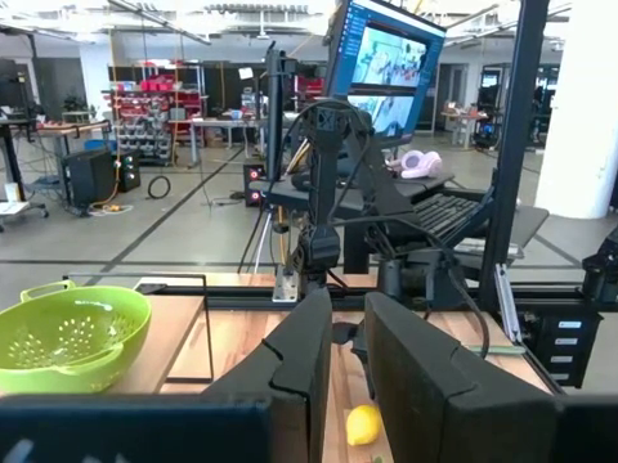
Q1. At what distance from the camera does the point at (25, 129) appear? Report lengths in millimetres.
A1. 3497mm.

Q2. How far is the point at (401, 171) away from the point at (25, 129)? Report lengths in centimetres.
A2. 351cm.

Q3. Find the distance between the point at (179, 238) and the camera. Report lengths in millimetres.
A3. 3033mm.

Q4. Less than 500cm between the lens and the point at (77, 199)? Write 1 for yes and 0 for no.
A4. 1

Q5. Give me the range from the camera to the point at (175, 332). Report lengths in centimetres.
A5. 60cm.

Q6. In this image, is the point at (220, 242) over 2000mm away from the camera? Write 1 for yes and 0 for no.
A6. 1

